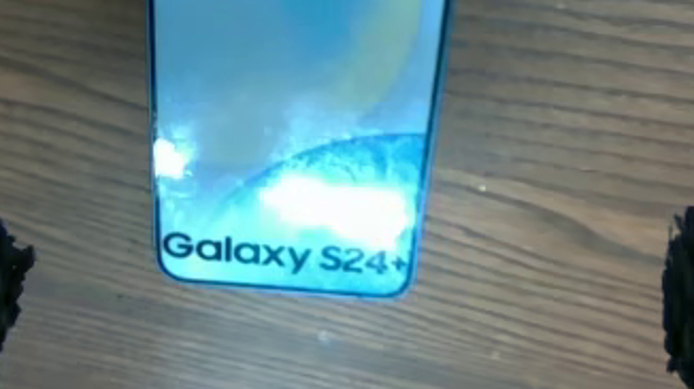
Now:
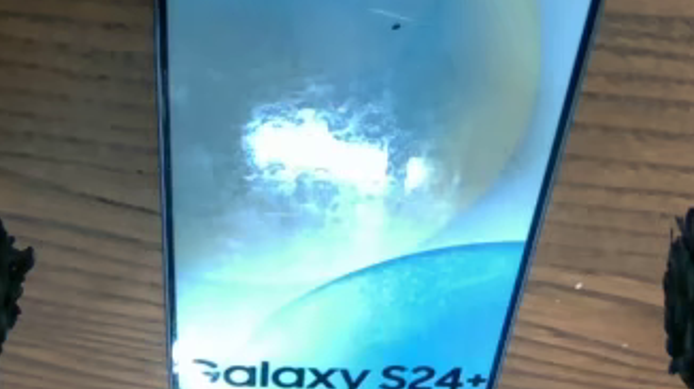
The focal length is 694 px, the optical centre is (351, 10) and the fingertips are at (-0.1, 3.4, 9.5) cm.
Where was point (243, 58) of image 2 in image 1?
out of view
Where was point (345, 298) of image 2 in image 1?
[289, 180]
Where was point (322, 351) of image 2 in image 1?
[273, 230]
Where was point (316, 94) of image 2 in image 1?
[257, 8]
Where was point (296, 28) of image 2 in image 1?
out of view
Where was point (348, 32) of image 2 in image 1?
out of view
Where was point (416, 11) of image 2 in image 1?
out of view
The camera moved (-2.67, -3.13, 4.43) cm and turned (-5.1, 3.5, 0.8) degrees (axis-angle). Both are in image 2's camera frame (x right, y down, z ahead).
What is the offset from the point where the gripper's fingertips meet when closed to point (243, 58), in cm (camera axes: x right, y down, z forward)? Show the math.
In image 1: out of view, so can't triangulate
Estimated depth ~ 11.8 cm
Right of the camera = (x - centre x) * depth / focal length = (243 - 351) * 11.8 / 694 = -1.8 cm
Down from the camera = (y - centre y) * depth / focal length = (58 - 10) * 11.8 / 694 = 0.8 cm
From the fingertips = (right, down, depth) - fingertips = (-1.8, 0.8, 11.8) - (-0.1, 3.4, 9.5) = (-1.7, -2.6, 2.3) cm
If I closed now, would that point be between the fingertips? no
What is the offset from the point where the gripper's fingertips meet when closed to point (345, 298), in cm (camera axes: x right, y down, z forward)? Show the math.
In image 1: (289, 180)
Lens distortion: small
With the camera's turn undone = (289, 180) rotated by (5.1, -3.5, -0.8) degrees = (249, 118)
Parallax in y = 118 - 298 = -180 px
Pixels from centre = 118 - 10 = 108 px
Depth = (focal length * move down - pixels from centre * move ahead) / parallax = (694 * (-3.13) - 108 * 4.43) / (-180) = (-2172.22 - 478.44) / (-180) = -2650.66 / (-180) = 14.7 cm
Right of the camera = (x - centre x) * depth / focal length = (345 - 351) * 14.7 / 694 = -0.1 cm
Down from the camera = (y - centre y) * depth / focal length = (298 - 10) * 14.7 / 694 = 6.1 cm
From the fingertips = (right, down, depth) - fingertips = (-0.1, 6.1, 14.7) - (-0.1, 3.4, 9.5) = (0.0, 2.7, 5.2) cm
If I closed now, would that point be between the fingertips? no
